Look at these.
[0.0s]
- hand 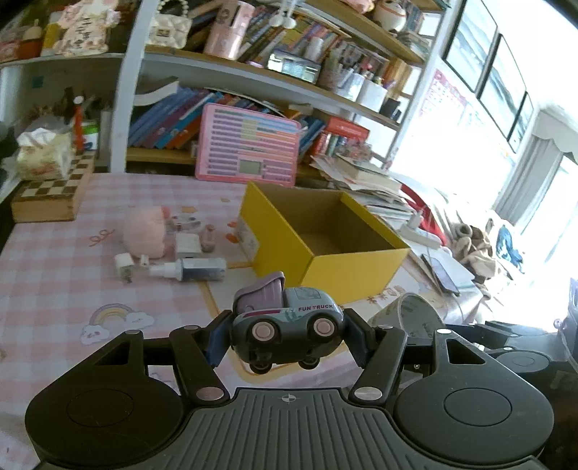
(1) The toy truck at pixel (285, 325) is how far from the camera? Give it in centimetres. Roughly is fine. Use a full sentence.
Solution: In this image, the depth of the toy truck at pixel (285, 325) is roughly 12 cm.
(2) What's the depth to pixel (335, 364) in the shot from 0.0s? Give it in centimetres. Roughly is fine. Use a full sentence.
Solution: Pixel (335, 364) in the shot from 0.0s lies at roughly 35 cm from the camera.
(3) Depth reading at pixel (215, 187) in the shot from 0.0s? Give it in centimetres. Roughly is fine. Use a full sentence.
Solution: In camera coordinates, pixel (215, 187) in the shot from 0.0s has a depth of 67 cm.
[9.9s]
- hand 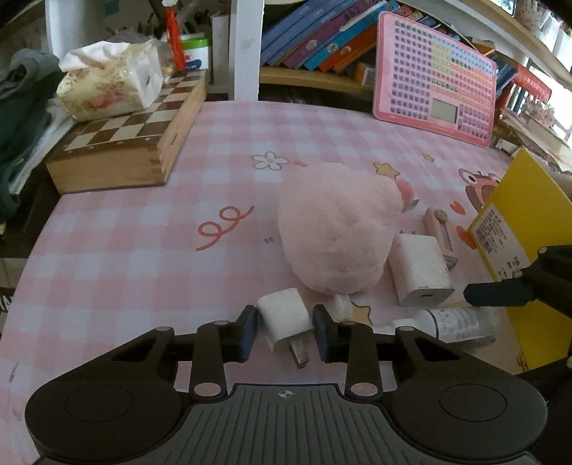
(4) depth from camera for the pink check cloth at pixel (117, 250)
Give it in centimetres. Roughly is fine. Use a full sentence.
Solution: The distance from the camera to the pink check cloth at pixel (117, 250) is 19 cm.
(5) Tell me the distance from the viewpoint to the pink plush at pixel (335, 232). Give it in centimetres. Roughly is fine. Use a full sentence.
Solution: The pink plush at pixel (335, 232) appears at a camera distance of 14 cm.
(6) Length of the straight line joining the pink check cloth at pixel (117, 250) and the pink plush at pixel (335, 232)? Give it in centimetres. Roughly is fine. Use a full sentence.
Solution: A string stretched from the pink check cloth at pixel (117, 250) to the pink plush at pixel (335, 232) would measure 17 cm.
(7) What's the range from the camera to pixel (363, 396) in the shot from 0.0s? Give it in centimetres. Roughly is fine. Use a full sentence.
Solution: The image puts pixel (363, 396) in the shot from 0.0s at a depth of 6 cm.
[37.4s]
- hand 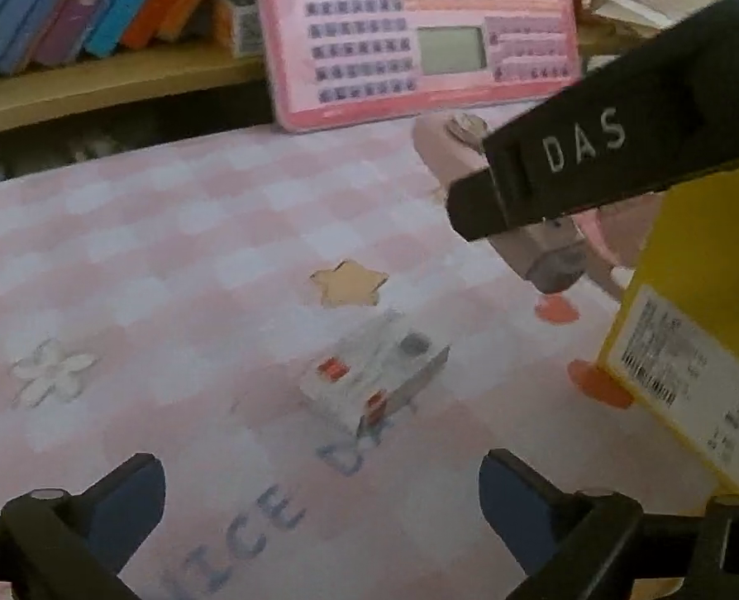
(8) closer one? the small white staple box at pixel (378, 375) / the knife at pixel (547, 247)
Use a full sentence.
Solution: In this photo, of the small white staple box at pixel (378, 375) and the knife at pixel (547, 247), the one closer to the camera is the knife.
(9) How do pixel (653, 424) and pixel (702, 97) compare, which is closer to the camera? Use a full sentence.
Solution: In this photo, of pixel (653, 424) and pixel (702, 97), the one closer to the camera is pixel (702, 97).
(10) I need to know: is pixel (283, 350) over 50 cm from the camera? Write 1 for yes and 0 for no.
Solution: 0
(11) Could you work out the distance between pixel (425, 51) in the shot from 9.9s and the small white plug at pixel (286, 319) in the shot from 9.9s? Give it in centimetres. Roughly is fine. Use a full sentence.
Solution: Between pixel (425, 51) in the shot from 9.9s and the small white plug at pixel (286, 319) in the shot from 9.9s, the distance is 52 cm.
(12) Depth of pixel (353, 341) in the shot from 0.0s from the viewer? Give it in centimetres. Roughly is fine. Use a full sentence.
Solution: The depth at pixel (353, 341) in the shot from 0.0s is 11 cm.
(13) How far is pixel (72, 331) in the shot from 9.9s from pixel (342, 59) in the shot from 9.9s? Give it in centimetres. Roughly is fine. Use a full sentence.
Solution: The distance from pixel (72, 331) in the shot from 9.9s to pixel (342, 59) in the shot from 9.9s is 56 cm.
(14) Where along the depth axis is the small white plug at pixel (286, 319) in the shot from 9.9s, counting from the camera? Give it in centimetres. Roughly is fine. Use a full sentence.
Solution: As far as I can tell, the small white plug at pixel (286, 319) in the shot from 9.9s is 14 cm from the camera.
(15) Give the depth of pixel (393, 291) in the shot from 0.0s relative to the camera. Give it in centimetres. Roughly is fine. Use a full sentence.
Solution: The distance between the camera and pixel (393, 291) in the shot from 0.0s comes out to 55 cm.
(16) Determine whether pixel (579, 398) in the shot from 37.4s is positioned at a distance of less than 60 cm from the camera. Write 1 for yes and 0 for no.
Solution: 1
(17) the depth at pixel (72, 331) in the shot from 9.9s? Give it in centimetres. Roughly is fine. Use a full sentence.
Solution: The depth at pixel (72, 331) in the shot from 9.9s is 14 cm.
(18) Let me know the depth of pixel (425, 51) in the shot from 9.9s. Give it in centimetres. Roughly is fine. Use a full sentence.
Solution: Pixel (425, 51) in the shot from 9.9s has a depth from the camera of 34 cm.
